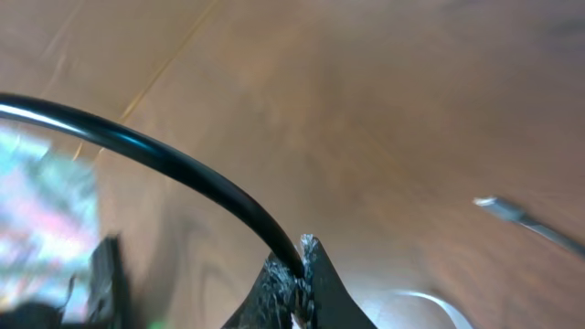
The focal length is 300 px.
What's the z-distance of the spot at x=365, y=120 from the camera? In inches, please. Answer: 14.1 in.
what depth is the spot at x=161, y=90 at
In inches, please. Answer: 29.7 in.
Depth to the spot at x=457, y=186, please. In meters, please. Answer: 0.272 m.
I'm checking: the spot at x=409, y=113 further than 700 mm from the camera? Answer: No.
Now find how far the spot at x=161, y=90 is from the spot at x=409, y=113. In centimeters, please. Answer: 64.1 cm.
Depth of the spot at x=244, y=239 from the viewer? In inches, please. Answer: 15.6 in.
